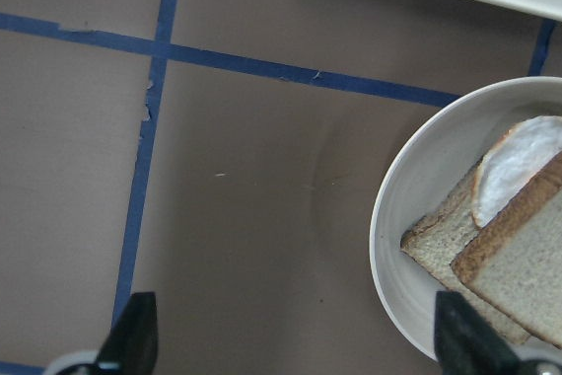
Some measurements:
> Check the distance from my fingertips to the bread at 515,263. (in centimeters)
17.6 cm, roughly.
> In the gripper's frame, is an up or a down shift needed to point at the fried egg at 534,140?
Move up.
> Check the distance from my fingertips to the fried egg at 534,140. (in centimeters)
20.4 cm, roughly.
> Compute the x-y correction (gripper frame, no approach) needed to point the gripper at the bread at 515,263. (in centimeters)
You'd move 13.8 cm right and 2.7 cm down.
